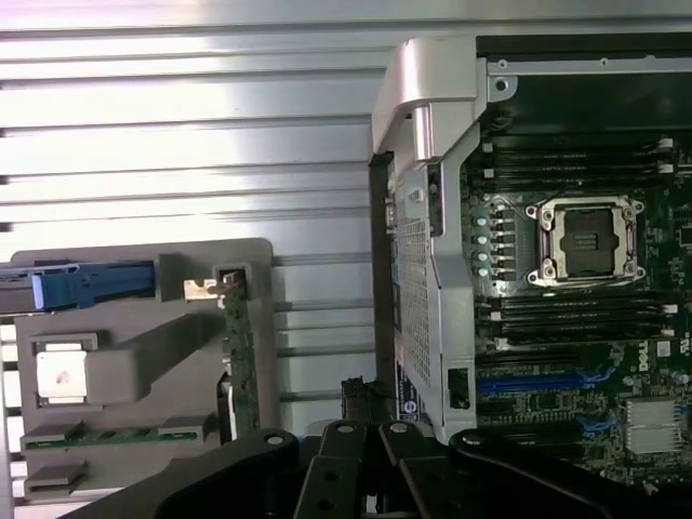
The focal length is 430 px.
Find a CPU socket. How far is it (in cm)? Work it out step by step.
Position in the image: (587, 235)
Opposite edges: (539, 242), (635, 241)
Apparent size = sqrt((635 - 539)^2 + (242 - 241)^2) = 96 px
Actual size ≈ 8.3 cm
Depth = focal length * actual size / apparent size = 430 * 8.3 / 96 = 37.2 cm
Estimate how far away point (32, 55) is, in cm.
35.8
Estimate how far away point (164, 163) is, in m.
0.36
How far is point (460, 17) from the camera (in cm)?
36.3
